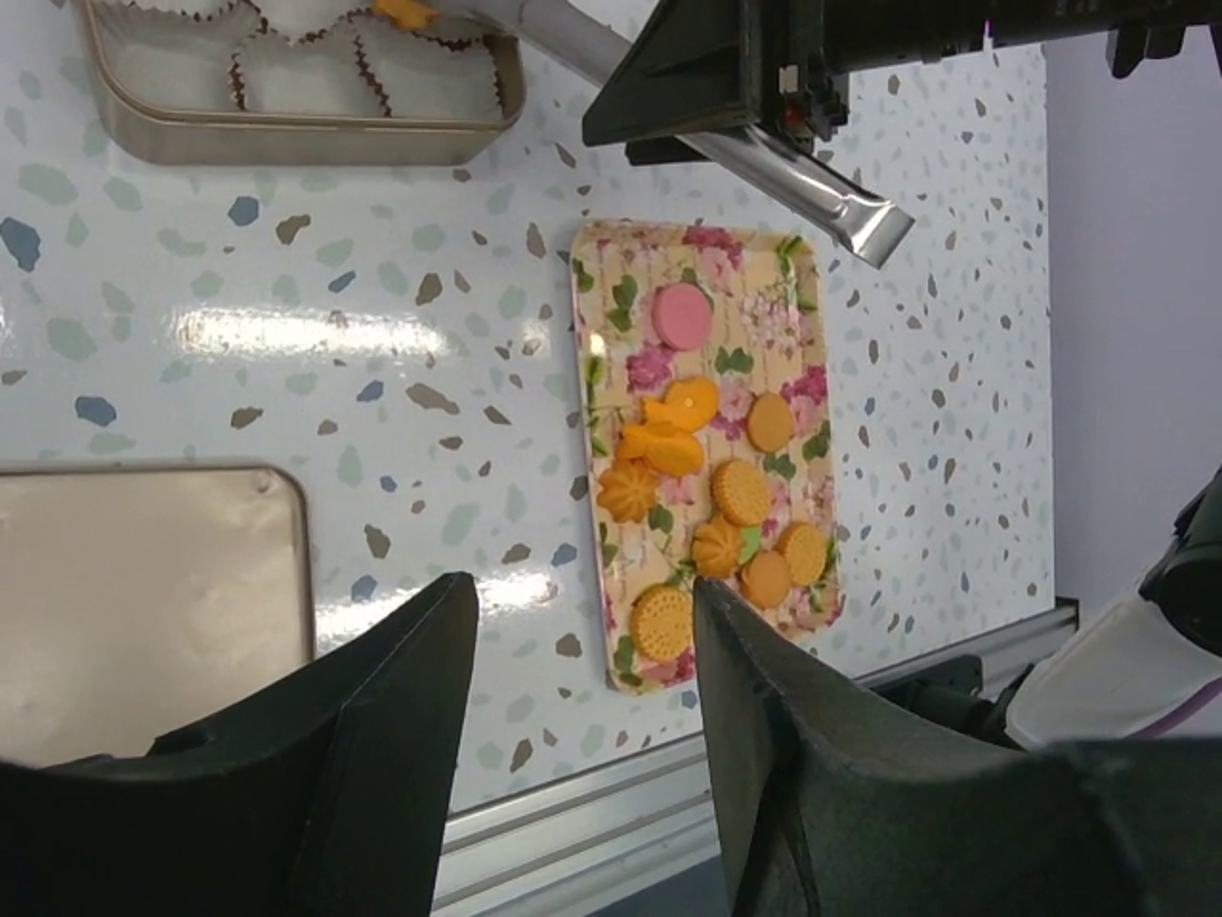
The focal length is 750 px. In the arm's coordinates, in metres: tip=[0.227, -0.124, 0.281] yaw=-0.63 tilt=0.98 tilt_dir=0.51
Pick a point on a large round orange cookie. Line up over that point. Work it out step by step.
Large round orange cookie: at (739, 486)
Where the gripper would land: (313, 516)
Error right in the image ≈ 0.267 m
Error up in the image ≈ 0.015 m
Image right, in the arm's axes = (cos(yaw), sin(yaw)) = (cos(-0.63), sin(-0.63)) = (0.808, -0.589)
Image up, in the arm's axes = (-sin(yaw), cos(yaw)) = (0.589, 0.808)
Move = error right * image right + error up * image up = 0.267 * (0.808, -0.589) + 0.015 * (0.589, 0.808) = (0.225, -0.145) m
New position = tip + move = (0.227, -0.124) + (0.225, -0.145) = (0.452, -0.269) m
Distance to move = sqrt(0.225^2 + (-0.145)^2) = 0.268 m
Lined up to begin with (within 0.02 m)? 0.268 >= 0.02, so no
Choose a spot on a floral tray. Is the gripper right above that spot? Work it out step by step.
Floral tray: at (757, 277)
Where the gripper would land: (313, 516)
Error right in the image ≈ 0.299 m
Error up in the image ≈ 0.166 m
Image right, in the arm's axes = (cos(yaw), sin(yaw)) = (cos(-0.63), sin(-0.63)) = (0.808, -0.589)
Image up, in the arm's axes = (-sin(yaw), cos(yaw)) = (0.589, 0.808)
Move = error right * image right + error up * image up = 0.299 * (0.808, -0.589) + 0.166 * (0.589, 0.808) = (0.339, -0.042) m
New position = tip + move = (0.227, -0.124) + (0.339, -0.042) = (0.566, -0.166) m
Distance to move = sqrt(0.339^2 + (-0.042)^2) = 0.342 m
Lined up (within 0.02 m)? 0.342 >= 0.02, so no
